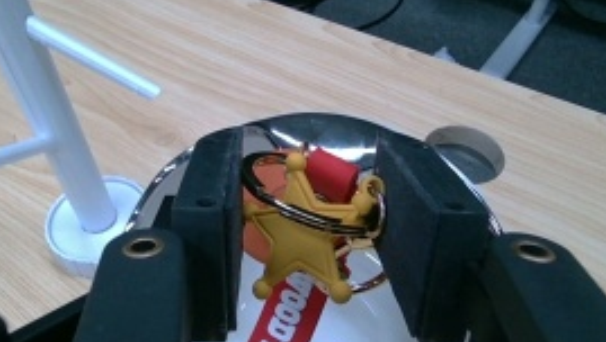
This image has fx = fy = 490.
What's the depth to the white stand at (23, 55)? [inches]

Approx. 6.9 inches

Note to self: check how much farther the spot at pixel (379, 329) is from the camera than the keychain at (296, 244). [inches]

Approx. 5.1 inches

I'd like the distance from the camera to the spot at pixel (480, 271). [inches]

Approx. 3.0 inches

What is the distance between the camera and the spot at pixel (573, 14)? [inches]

Approx. 61.8 inches

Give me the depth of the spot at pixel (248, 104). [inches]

Approx. 13.6 inches

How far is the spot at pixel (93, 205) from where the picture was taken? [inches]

Approx. 9.6 inches

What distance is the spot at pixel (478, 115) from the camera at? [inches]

Approx. 13.4 inches

